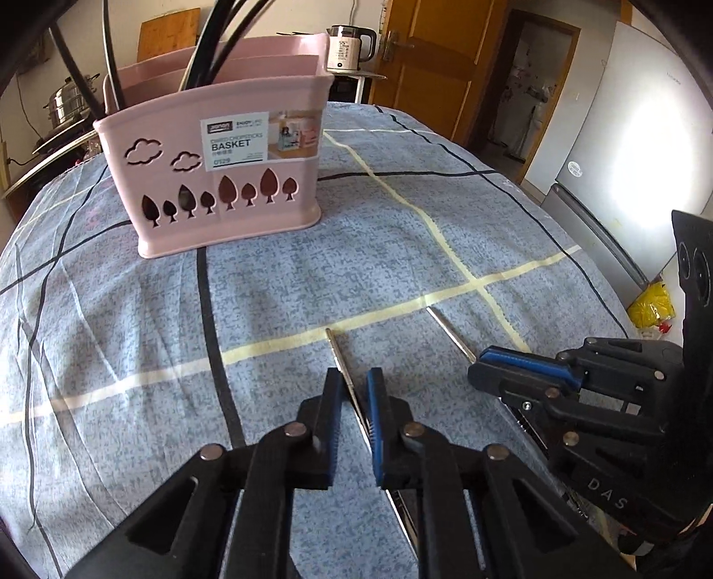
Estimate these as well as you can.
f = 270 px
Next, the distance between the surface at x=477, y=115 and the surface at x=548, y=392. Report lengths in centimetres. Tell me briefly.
The distance separating the surface at x=477, y=115 and the surface at x=548, y=392 is roughly 195 cm.
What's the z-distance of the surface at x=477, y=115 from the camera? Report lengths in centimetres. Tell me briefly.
Seen from the camera, the surface at x=477, y=115 lies at a depth of 135 cm.
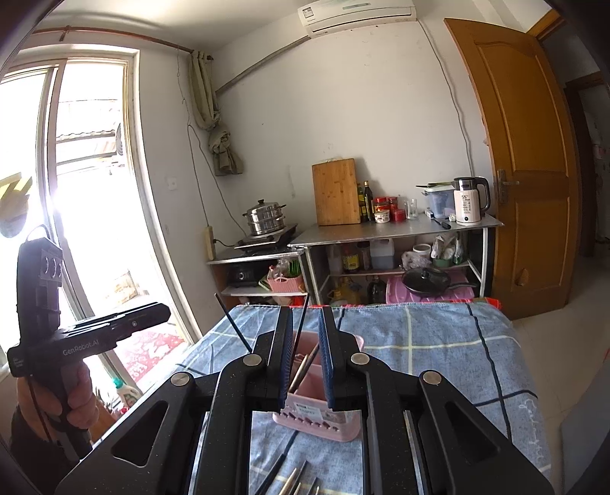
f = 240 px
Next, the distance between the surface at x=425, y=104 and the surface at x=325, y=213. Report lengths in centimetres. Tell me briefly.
The distance separating the surface at x=425, y=104 and the surface at x=325, y=213 is roughly 105 cm.
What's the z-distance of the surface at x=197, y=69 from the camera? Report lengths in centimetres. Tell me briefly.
Seen from the camera, the surface at x=197, y=69 lies at a depth of 125 cm.
